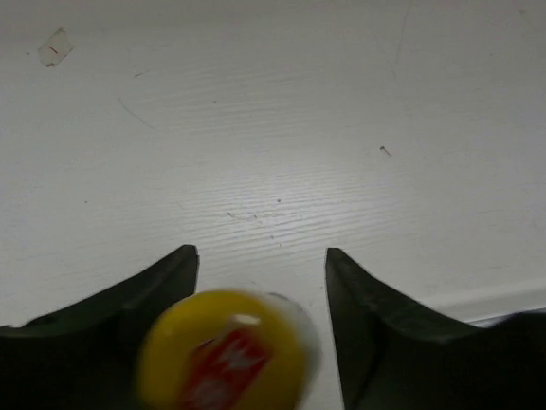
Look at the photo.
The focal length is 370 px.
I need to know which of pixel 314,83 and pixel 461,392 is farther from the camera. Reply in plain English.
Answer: Pixel 314,83 is further.
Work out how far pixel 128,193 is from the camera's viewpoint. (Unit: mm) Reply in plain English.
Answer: Depth: 269 mm.
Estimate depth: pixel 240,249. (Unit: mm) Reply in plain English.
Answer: The depth is 264 mm.
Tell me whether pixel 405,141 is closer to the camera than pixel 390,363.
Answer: no
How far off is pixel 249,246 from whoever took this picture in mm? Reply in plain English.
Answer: Around 264 mm.
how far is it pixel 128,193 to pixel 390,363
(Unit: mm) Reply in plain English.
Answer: Roughly 246 mm in a straight line.
